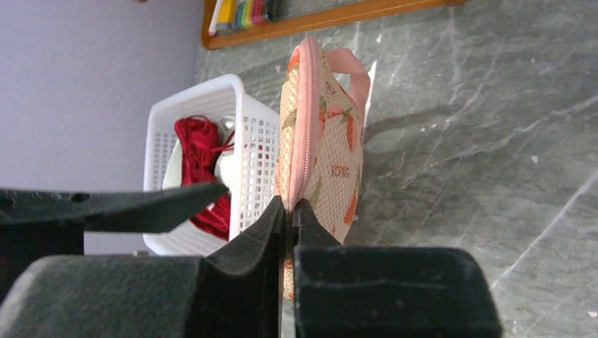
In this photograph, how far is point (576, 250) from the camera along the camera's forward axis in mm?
208

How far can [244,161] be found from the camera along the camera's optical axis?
34.9 cm

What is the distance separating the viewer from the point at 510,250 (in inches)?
9.28

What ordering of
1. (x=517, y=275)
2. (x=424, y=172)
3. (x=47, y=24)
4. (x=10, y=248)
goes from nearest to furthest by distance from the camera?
(x=10, y=248) → (x=517, y=275) → (x=424, y=172) → (x=47, y=24)

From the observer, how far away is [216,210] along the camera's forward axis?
20.53 inches

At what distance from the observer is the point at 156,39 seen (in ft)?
2.16

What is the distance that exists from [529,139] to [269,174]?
27.7 centimetres

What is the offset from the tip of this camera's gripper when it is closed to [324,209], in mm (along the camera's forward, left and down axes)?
(13, -16, 4)

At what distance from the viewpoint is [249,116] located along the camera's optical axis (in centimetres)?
36.1

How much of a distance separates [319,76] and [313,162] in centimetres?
4.5

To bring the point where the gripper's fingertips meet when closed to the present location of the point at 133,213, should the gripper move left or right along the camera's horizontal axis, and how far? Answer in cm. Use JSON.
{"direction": "left", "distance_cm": 9.7}

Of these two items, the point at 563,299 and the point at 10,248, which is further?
the point at 563,299

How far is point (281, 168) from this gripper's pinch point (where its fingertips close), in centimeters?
2.4

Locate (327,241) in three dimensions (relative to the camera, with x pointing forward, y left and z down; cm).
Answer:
(8.9, -0.7, 2.2)

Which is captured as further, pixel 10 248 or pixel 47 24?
pixel 47 24

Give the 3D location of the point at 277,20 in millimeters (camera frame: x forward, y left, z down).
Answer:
(458, 41, -221)

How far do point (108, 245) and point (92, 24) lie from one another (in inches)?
18.06

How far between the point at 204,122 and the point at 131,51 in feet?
0.83

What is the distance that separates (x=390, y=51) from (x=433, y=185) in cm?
14.9

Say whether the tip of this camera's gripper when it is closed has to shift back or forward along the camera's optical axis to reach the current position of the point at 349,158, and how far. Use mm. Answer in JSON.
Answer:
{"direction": "forward", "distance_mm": 36}

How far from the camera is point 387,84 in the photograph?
0.33 metres

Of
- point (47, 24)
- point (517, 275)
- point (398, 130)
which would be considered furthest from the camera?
point (47, 24)

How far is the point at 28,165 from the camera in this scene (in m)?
0.56

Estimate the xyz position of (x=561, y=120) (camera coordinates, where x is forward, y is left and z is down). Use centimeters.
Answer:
(21.7, -18.4, -3.4)

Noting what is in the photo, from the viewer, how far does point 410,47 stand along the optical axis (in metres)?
0.31

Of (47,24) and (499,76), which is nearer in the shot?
(499,76)

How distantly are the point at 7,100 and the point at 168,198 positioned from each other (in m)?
0.57
